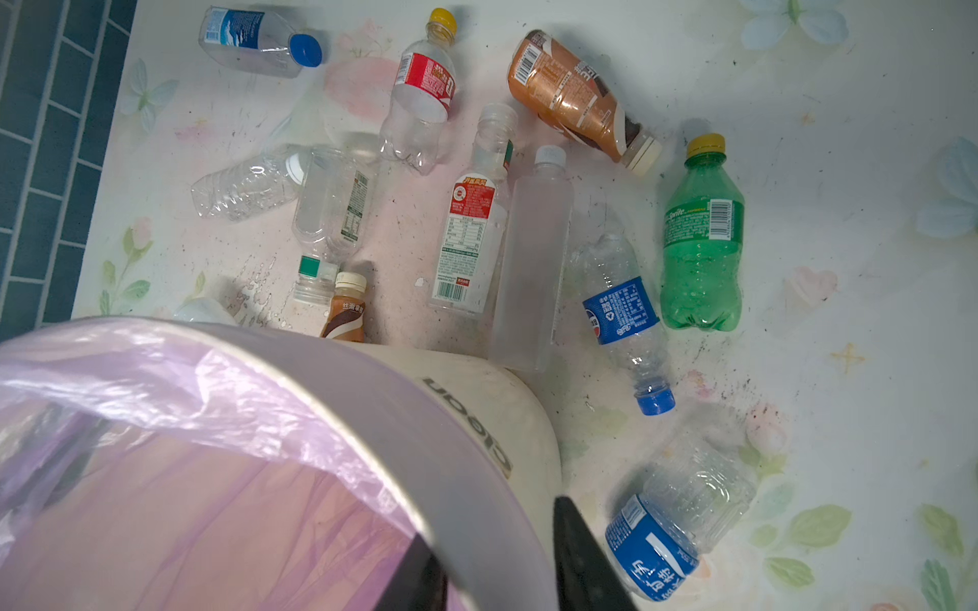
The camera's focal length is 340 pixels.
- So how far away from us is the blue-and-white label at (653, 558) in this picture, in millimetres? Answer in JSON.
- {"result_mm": 273}
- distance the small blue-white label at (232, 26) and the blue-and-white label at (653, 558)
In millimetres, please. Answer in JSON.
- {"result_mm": 692}
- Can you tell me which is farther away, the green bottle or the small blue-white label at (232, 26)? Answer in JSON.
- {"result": "small blue-white label"}
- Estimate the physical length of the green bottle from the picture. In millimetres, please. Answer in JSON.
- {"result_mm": 159}
